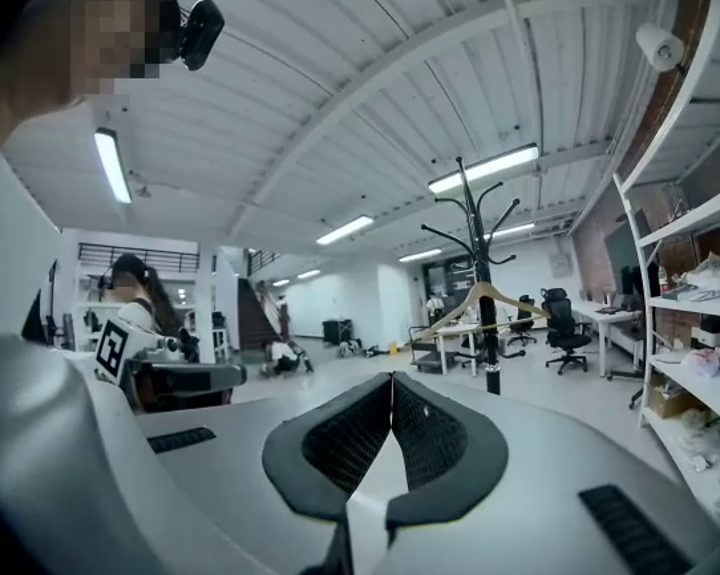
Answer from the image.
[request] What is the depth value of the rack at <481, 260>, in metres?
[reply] 0.62 meters
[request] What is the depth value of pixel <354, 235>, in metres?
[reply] 3.84 meters
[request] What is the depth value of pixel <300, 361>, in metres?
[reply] 4.05 meters
